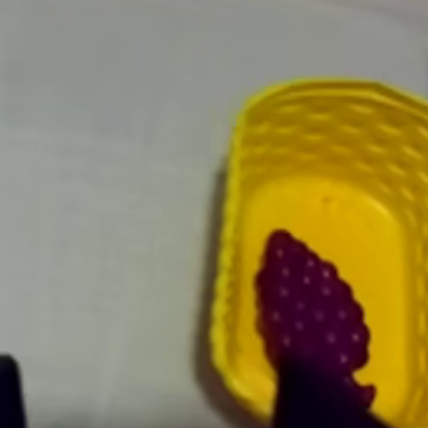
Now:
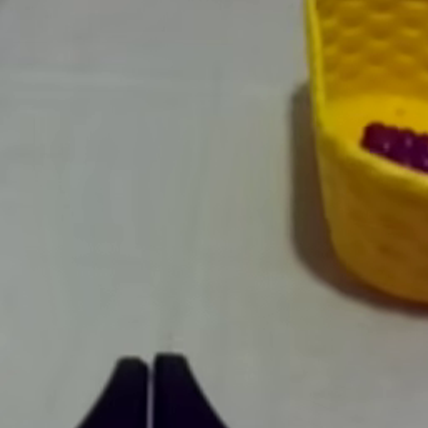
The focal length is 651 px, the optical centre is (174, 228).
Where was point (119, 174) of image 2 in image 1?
[40, 272]
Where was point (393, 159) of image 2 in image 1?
[299, 300]
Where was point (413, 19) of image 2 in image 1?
[356, 120]
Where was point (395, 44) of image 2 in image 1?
[333, 136]
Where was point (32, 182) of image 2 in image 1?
out of view
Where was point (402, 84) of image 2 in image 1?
[335, 167]
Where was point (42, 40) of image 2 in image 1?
out of view
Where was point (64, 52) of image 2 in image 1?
out of view
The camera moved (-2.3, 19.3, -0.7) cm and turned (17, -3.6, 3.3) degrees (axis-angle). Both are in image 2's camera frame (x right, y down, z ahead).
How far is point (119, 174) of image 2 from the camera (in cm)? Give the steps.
In image 1: (40, 272)
Lens distortion: small
With the camera's turn undone = (40, 272) rotated by (-17, 3.6, -3.3) degrees = (83, 482)
Shift in y = 482 − 174 = 308 px
Pixels from centre = 482 − 228 = 254 px
Depth = (focal length × move down − pixels from centre × move ahead) ÷ shift = (651 × 19.3 − 254 × (-0.7)) ÷ 308 = (12564.3 − (-177.8)) ÷ 308 = 12742.1 ÷ 308 = 41.4 cm
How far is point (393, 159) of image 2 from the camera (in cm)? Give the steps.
In image 1: (299, 300)
Lens distortion: too large to triangulate
Depth by eye ≈ 36.6 cm
